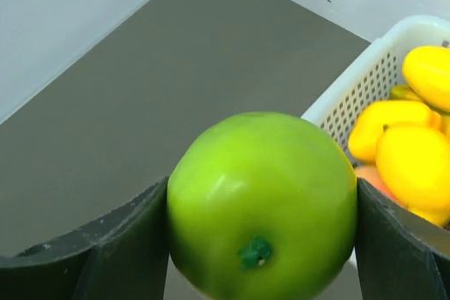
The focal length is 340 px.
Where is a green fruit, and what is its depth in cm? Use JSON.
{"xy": [262, 189], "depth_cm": 10.3}
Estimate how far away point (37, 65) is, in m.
0.591
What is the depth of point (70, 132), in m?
0.502
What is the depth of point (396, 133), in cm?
30.0
